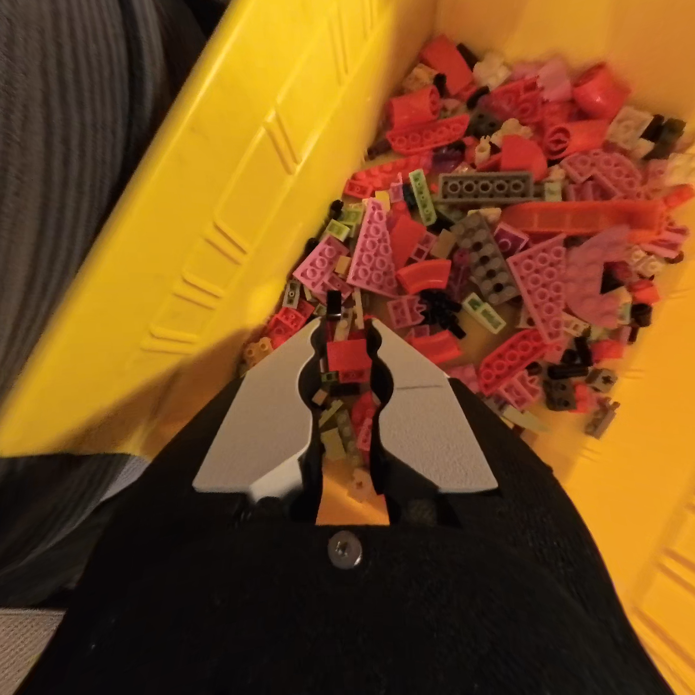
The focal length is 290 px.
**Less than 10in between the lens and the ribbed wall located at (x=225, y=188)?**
Yes

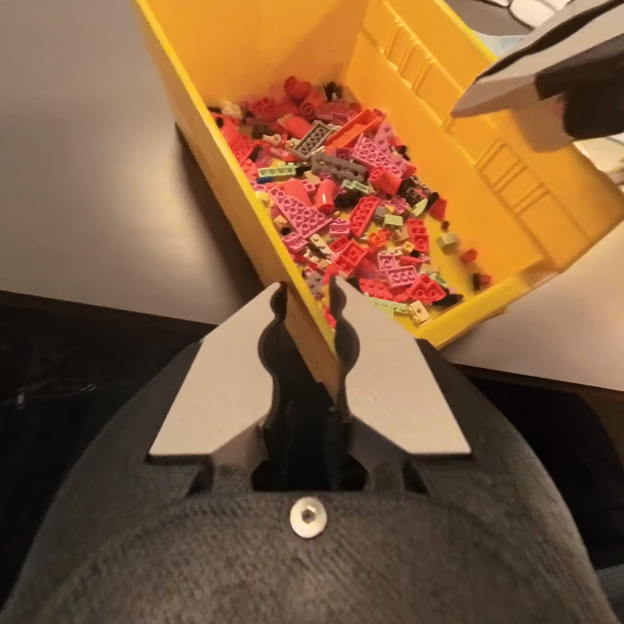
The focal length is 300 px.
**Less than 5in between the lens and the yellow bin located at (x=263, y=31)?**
No

